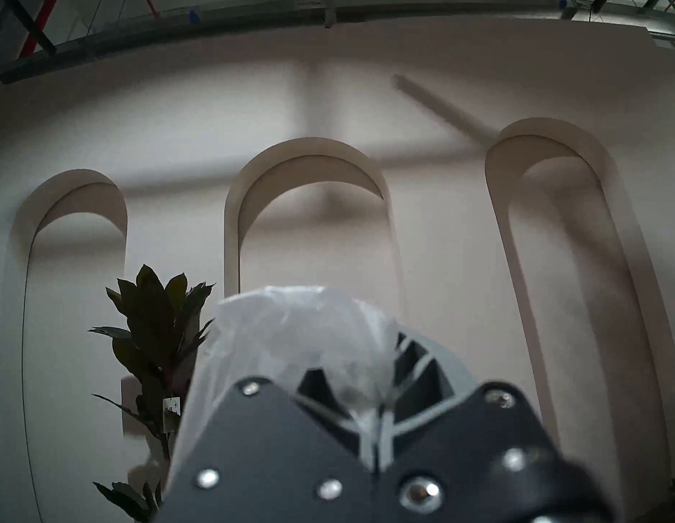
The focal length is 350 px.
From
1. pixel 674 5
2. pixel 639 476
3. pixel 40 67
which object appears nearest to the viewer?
pixel 639 476

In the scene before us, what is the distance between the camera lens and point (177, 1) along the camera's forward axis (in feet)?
10.606

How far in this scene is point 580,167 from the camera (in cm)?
181.9

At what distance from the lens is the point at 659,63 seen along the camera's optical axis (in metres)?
1.756

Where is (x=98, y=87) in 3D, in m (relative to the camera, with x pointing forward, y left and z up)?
(1.929, 1.463, 1.014)

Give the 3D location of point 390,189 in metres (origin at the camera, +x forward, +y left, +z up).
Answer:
(1.658, -0.252, 0.341)

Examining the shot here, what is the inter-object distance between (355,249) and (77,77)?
2068mm

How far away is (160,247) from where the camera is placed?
1.652m

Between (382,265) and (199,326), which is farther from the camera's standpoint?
(382,265)

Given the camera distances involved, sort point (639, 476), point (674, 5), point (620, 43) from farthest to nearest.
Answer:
point (674, 5), point (620, 43), point (639, 476)

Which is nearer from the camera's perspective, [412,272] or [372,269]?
[412,272]

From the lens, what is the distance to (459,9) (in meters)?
1.972

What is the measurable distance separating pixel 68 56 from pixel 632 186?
347.0 centimetres

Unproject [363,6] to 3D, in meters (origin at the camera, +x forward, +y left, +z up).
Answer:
(1.932, -0.137, 1.563)

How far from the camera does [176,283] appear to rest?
130.0cm

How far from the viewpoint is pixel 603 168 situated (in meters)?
1.719

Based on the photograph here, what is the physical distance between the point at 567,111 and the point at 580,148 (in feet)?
0.773

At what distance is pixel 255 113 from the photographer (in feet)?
5.916

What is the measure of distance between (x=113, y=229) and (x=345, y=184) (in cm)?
128.2

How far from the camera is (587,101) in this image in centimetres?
171.1

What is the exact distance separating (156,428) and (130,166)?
1257mm

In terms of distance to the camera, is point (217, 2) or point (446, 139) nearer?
point (446, 139)

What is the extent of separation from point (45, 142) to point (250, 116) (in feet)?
4.140
